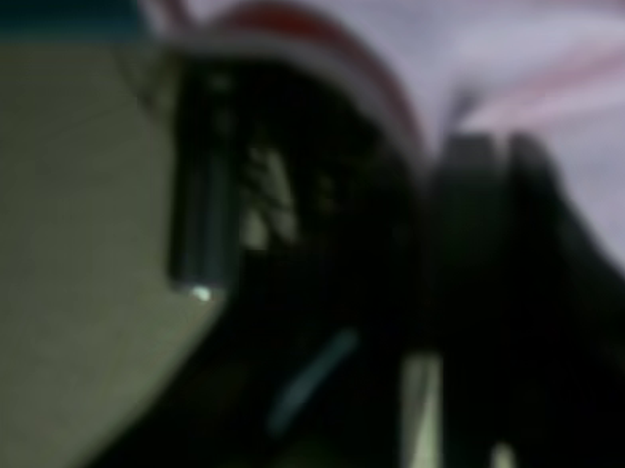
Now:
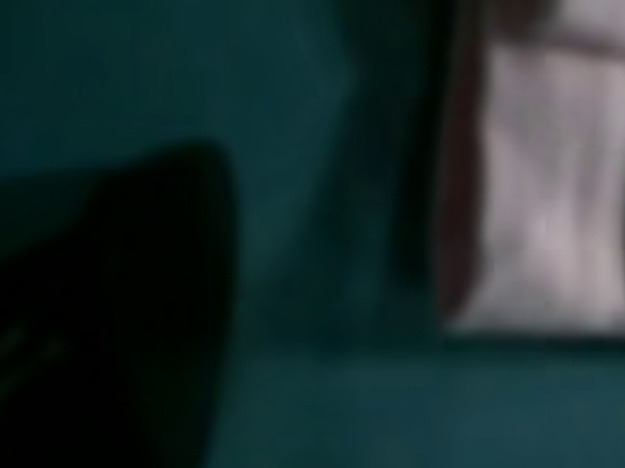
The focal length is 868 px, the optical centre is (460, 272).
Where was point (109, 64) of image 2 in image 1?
out of view
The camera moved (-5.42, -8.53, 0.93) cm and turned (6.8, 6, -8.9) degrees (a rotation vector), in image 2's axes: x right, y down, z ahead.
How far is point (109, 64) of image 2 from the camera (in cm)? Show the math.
Same point in image 1: out of view, so can't triangulate
Estimated depth ≈ 10.7 cm
